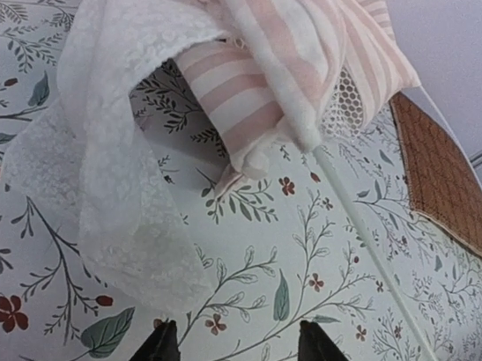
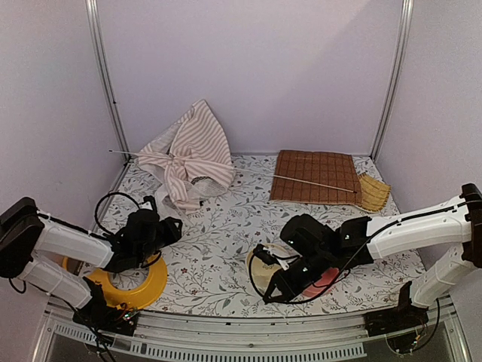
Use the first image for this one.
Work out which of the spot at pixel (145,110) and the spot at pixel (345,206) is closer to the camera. The spot at pixel (145,110)
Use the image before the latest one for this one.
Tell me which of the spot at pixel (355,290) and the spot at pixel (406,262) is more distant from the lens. The spot at pixel (406,262)
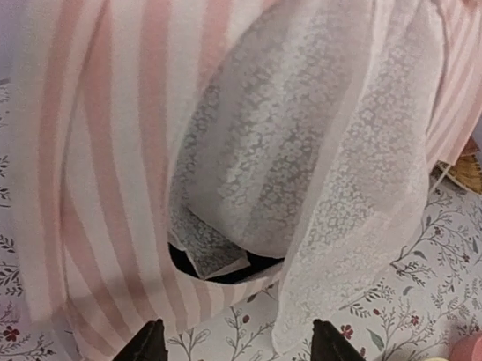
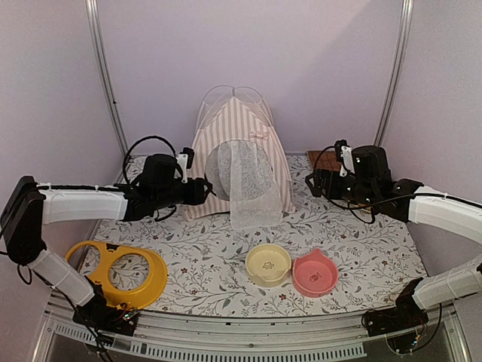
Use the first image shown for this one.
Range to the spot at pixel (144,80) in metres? 0.213 m
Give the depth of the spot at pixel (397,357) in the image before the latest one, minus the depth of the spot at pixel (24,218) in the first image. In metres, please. 0.131 m
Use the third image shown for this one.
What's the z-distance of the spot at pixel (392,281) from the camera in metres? 0.313 m
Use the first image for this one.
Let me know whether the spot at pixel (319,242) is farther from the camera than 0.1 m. Yes
